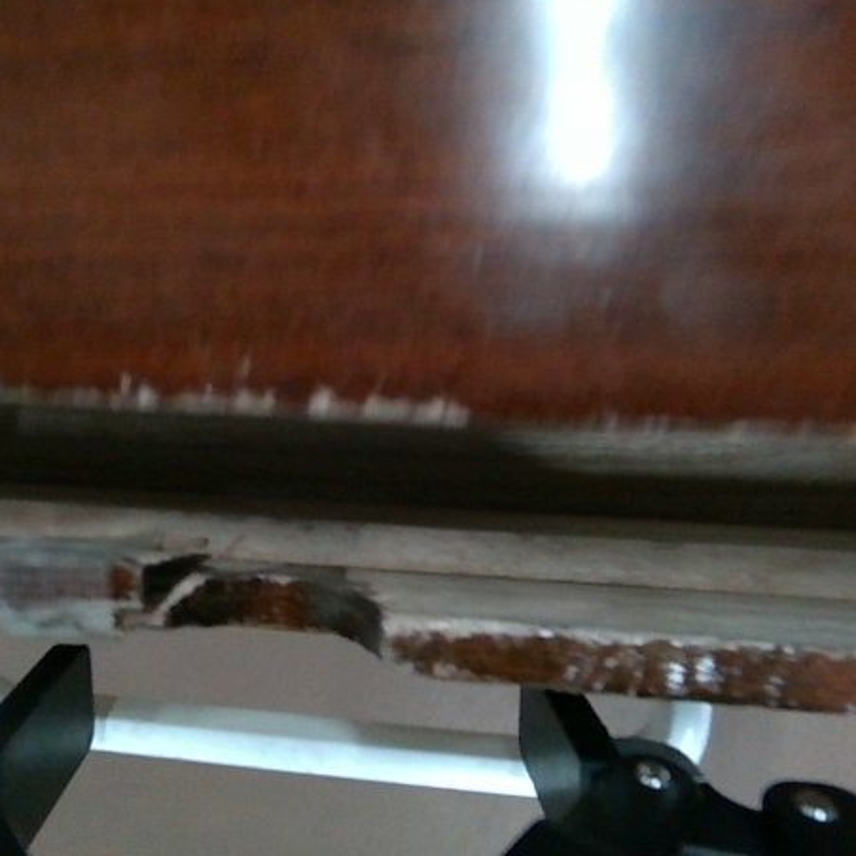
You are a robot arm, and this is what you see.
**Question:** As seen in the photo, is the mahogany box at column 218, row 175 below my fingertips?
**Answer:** no

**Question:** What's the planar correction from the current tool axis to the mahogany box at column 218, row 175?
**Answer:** left: 0.008 meters, then up: 0.099 meters

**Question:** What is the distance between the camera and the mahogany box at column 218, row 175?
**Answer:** 0.100 meters

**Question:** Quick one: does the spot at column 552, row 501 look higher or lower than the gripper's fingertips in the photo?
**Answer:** higher

